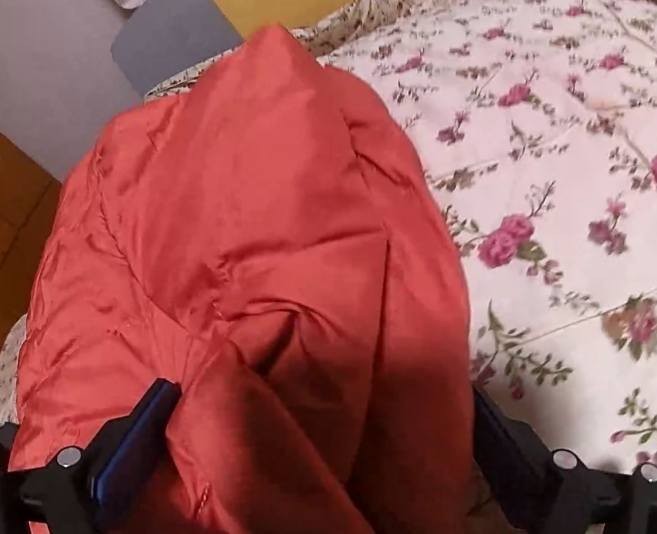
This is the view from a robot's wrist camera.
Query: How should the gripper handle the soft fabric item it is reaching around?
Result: It should close gently on a thick fold and lift slowly, so the smooth fabric doesn't slip or snag.
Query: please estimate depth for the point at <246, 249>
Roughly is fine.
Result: That's 13 cm.
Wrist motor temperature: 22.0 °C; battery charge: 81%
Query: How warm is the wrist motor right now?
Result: The wrist motor is at 22.0 °C.
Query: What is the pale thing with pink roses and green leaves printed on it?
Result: It looks like a quilted floral bedspread or similar bed cover.
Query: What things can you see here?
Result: I can see a bunched-up red fabric item, a floral bedspread, a patch of brown floor and the black fingers of a gripper.
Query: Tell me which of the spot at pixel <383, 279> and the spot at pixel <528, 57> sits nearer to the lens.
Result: Closer: the spot at pixel <383, 279>
